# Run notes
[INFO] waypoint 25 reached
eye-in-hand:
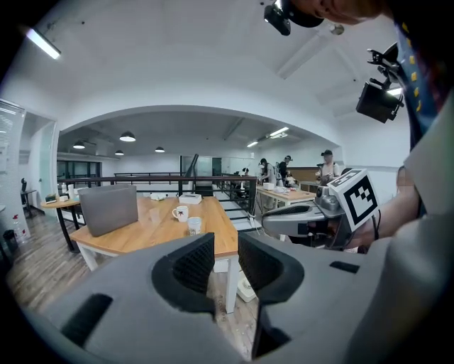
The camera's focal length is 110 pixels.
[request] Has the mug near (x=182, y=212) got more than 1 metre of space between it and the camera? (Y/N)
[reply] N.
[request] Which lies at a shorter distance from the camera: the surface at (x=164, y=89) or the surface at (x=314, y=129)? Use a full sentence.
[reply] Of the surface at (x=164, y=89) and the surface at (x=314, y=129), the lower depth value goes to the surface at (x=164, y=89).
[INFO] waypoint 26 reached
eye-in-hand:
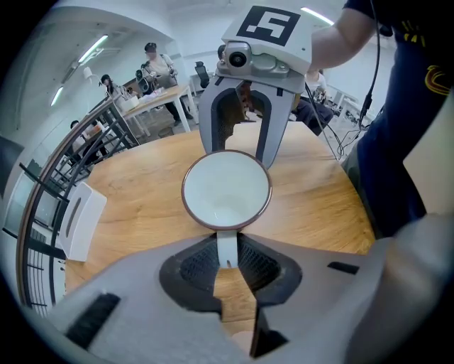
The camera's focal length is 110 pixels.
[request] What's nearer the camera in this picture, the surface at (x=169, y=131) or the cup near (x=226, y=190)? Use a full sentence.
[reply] Between the surface at (x=169, y=131) and the cup near (x=226, y=190), the one that comes first in depth is the cup near (x=226, y=190).
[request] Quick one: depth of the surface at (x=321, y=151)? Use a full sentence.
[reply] The scene depth at the surface at (x=321, y=151) is 0.25 metres.
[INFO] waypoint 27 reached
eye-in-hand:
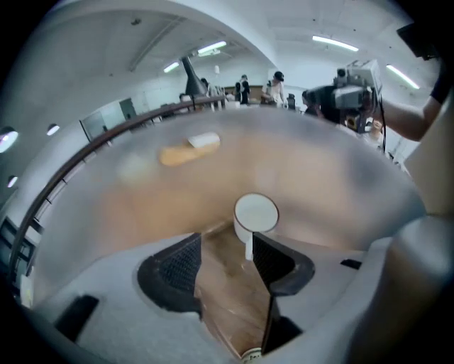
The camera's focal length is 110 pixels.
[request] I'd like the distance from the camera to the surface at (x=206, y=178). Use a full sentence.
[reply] In this image, the depth of the surface at (x=206, y=178) is roughly 0.39 metres.
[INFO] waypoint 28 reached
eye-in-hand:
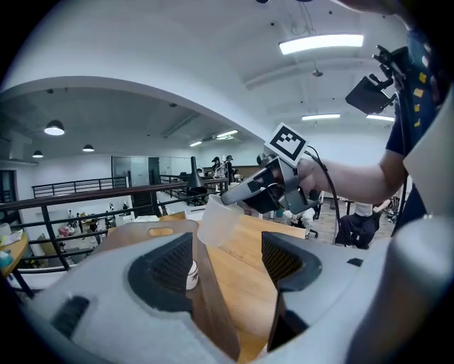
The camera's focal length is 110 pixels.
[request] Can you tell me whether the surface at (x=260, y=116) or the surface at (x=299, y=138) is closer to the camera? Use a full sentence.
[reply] Of the surface at (x=299, y=138) and the surface at (x=260, y=116), the one nearer the lens is the surface at (x=299, y=138).
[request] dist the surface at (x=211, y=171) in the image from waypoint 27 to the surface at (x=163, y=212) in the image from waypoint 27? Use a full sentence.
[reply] distance from the surface at (x=211, y=171) in the image from waypoint 27 to the surface at (x=163, y=212) in the image from waypoint 27 is roughly 0.23 metres
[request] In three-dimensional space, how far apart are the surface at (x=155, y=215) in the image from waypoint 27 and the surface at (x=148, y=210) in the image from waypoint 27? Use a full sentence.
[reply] The 3D distance between the surface at (x=155, y=215) in the image from waypoint 27 and the surface at (x=148, y=210) in the image from waypoint 27 comes to 0.04 metres.
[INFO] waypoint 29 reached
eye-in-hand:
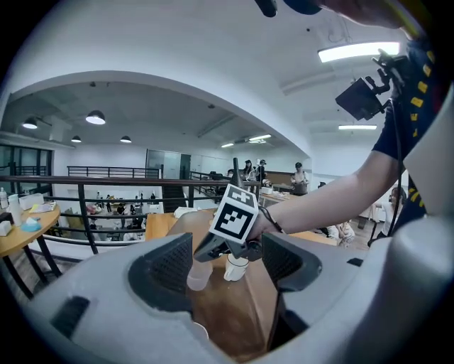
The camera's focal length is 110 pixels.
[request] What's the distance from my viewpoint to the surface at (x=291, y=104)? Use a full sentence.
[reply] The z-distance from the camera to the surface at (x=291, y=104) is 2.48 metres.
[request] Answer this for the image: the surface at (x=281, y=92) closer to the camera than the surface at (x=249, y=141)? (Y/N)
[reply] Y.
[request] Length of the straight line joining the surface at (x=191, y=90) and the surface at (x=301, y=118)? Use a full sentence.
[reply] The direct distance between the surface at (x=191, y=90) and the surface at (x=301, y=118) works out to 3.83 metres.
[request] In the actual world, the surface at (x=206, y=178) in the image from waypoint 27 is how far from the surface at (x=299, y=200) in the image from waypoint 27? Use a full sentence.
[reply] Between the surface at (x=206, y=178) in the image from waypoint 27 and the surface at (x=299, y=200) in the image from waypoint 27, the distance is 0.32 metres.
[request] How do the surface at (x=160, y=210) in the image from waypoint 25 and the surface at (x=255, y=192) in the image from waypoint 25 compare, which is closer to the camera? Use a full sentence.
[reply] Between the surface at (x=255, y=192) in the image from waypoint 25 and the surface at (x=160, y=210) in the image from waypoint 25, the nearer to the camera turns out to be the surface at (x=160, y=210) in the image from waypoint 25.
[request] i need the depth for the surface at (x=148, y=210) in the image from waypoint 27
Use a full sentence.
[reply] In camera coordinates, the surface at (x=148, y=210) in the image from waypoint 27 has a depth of 0.30 metres.
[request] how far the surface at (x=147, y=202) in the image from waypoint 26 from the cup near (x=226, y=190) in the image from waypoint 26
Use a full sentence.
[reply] The distance from the surface at (x=147, y=202) in the image from waypoint 26 to the cup near (x=226, y=190) in the image from waypoint 26 is 0.21 metres.
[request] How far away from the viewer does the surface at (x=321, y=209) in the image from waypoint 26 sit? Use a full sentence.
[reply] The surface at (x=321, y=209) in the image from waypoint 26 sits 0.17 metres from the camera.
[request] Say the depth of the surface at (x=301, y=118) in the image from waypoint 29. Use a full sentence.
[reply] Along the camera's viewing axis, the surface at (x=301, y=118) in the image from waypoint 29 is 3.02 metres out.
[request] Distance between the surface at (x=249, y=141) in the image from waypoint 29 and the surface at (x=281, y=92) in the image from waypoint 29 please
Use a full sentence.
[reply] Going straight from the surface at (x=249, y=141) in the image from waypoint 29 to the surface at (x=281, y=92) in the image from waypoint 29 covers 2.93 metres.
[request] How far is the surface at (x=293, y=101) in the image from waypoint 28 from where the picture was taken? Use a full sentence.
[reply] Looking through the camera, the surface at (x=293, y=101) in the image from waypoint 28 is about 2.70 metres away.
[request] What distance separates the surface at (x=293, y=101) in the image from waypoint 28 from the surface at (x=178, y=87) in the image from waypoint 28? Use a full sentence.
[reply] Taking depth into account, the surface at (x=293, y=101) in the image from waypoint 28 and the surface at (x=178, y=87) in the image from waypoint 28 are 3.55 metres apart.
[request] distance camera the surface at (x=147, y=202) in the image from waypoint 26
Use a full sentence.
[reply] The depth of the surface at (x=147, y=202) in the image from waypoint 26 is 0.21 metres.
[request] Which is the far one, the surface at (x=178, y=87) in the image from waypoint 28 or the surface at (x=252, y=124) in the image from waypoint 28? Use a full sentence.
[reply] Looking at the surface at (x=178, y=87) in the image from waypoint 28 and the surface at (x=252, y=124) in the image from waypoint 28, the one further back is the surface at (x=252, y=124) in the image from waypoint 28.
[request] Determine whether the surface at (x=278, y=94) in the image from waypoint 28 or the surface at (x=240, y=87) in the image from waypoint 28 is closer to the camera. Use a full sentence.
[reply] Of the surface at (x=278, y=94) in the image from waypoint 28 and the surface at (x=240, y=87) in the image from waypoint 28, the camera is closer to the surface at (x=240, y=87) in the image from waypoint 28.
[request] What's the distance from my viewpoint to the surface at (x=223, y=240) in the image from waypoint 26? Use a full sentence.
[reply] From the lens, the surface at (x=223, y=240) in the image from waypoint 26 is about 0.09 metres away.
